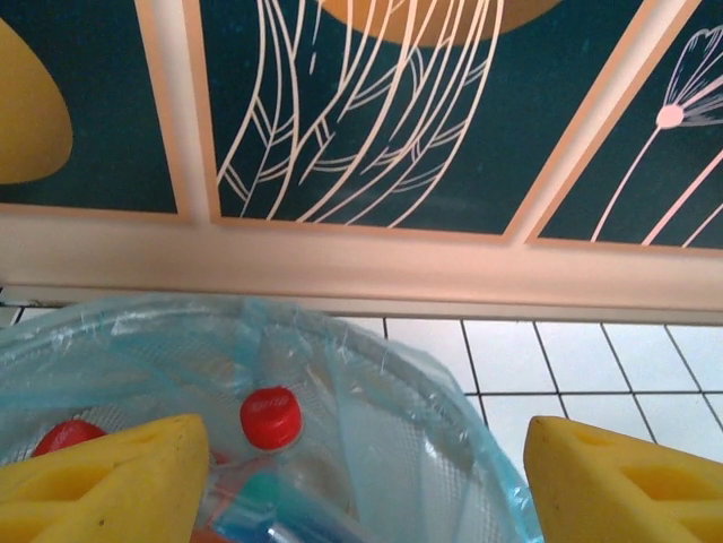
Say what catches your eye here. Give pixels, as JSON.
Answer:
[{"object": "red-capped bottle", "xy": [270, 415]}]

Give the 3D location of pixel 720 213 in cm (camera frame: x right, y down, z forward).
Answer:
(41.0, -6.9, 50.3)

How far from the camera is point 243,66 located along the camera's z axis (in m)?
0.333

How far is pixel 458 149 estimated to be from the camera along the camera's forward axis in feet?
1.340

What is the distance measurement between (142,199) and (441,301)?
366 mm

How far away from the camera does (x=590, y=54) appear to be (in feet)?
1.130

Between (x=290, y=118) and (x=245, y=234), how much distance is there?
0.152 m

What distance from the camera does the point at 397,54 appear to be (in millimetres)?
335

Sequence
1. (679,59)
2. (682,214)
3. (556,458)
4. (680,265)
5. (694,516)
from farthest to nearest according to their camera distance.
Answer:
(680,265), (682,214), (679,59), (556,458), (694,516)

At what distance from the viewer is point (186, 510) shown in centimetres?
8.5

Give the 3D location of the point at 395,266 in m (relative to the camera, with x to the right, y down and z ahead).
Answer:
(0.044, -0.009, 0.538)

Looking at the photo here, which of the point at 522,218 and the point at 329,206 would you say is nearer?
the point at 329,206

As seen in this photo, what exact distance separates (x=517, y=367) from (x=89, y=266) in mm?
510

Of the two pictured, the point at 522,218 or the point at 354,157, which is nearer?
the point at 354,157

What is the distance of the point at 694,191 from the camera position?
0.472 metres

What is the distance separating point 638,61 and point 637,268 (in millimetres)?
309

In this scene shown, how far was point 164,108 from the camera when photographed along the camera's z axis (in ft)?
1.165

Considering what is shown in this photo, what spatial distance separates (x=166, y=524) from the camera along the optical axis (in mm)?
77
